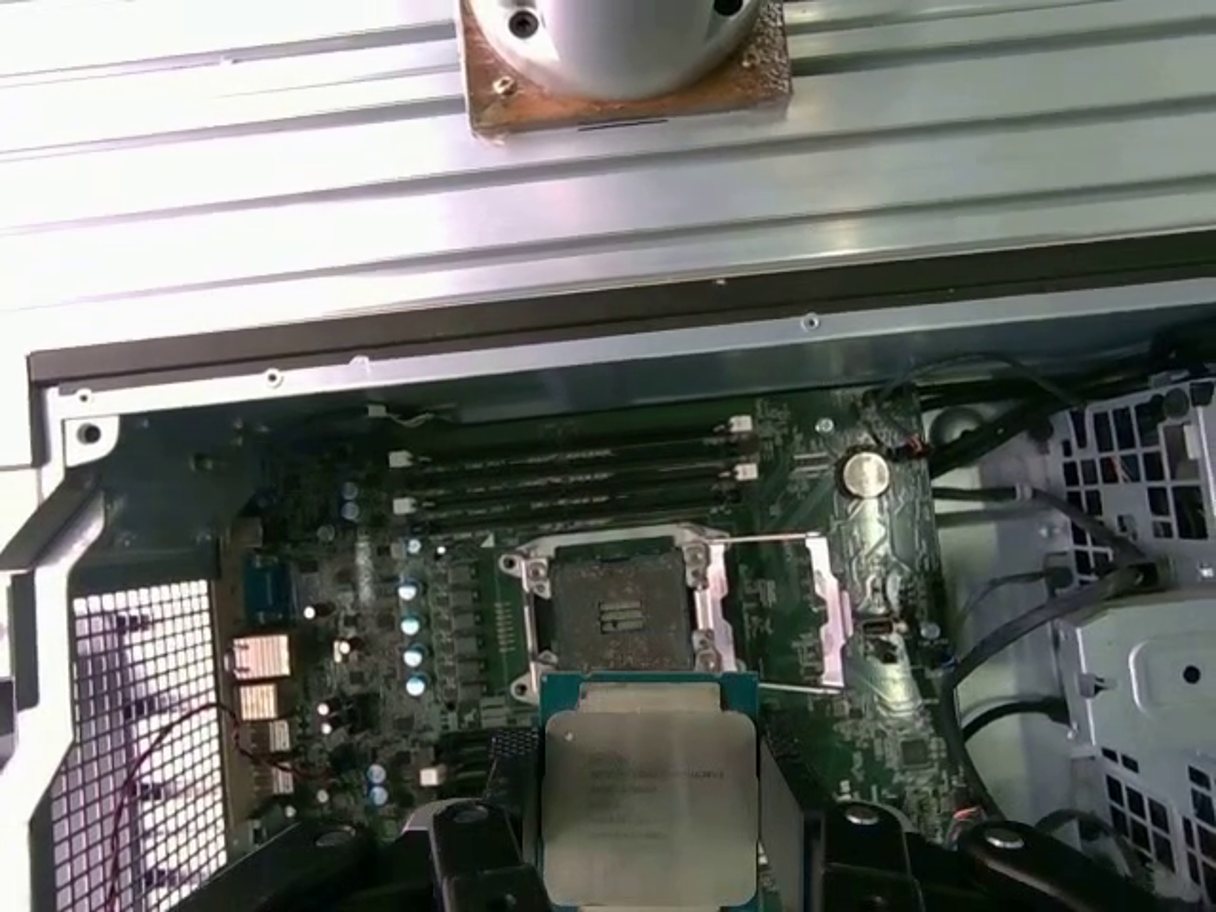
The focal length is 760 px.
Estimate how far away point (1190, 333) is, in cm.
27.4
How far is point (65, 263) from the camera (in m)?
0.367
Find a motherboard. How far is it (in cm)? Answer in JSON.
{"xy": [441, 561], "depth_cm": 33.6}
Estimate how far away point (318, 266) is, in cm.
36.7
